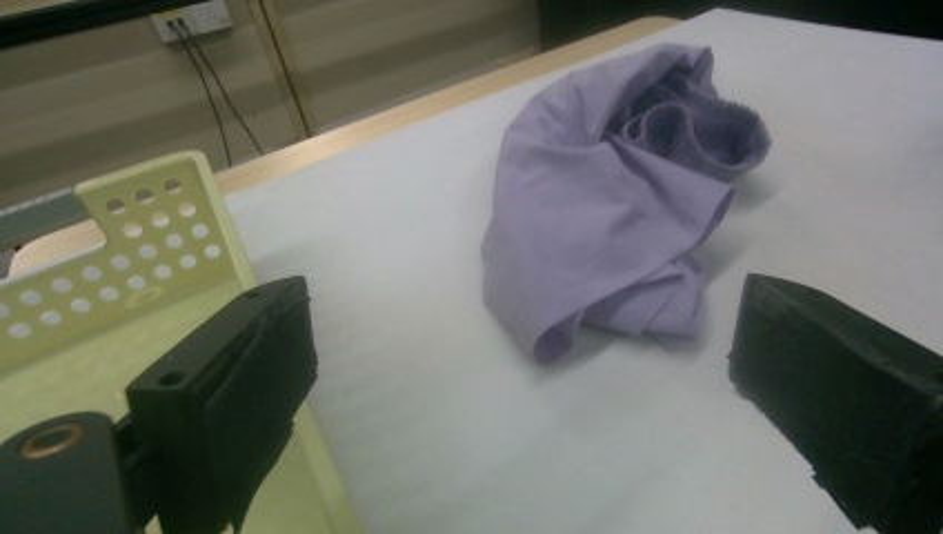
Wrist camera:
the lavender garment at (626, 147) physical width: 12.5 cm
the lavender garment at (626, 147) depth estimate: 29.4 cm
